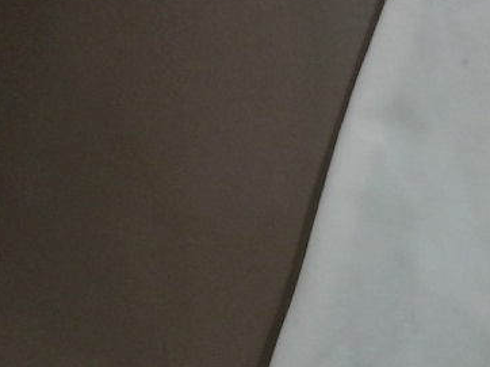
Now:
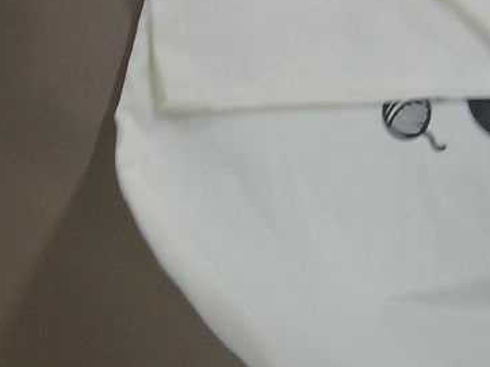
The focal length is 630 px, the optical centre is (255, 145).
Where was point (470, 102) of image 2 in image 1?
out of view
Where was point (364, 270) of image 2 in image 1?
out of view
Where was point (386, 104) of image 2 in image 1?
out of view
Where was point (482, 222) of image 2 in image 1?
out of view
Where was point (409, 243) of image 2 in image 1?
out of view
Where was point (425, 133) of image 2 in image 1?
out of view
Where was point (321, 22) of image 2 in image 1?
out of view
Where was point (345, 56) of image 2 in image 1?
out of view
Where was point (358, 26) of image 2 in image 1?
out of view
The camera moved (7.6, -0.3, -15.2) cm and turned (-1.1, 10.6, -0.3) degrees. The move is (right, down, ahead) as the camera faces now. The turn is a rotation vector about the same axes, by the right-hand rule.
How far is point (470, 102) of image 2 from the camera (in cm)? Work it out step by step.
Same point in image 1: out of view, so can't triangulate
Depth by eye ≈ 35.2 cm
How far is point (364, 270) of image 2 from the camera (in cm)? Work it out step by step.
Same point in image 1: out of view, so can't triangulate
Depth by eye ≈ 32.8 cm
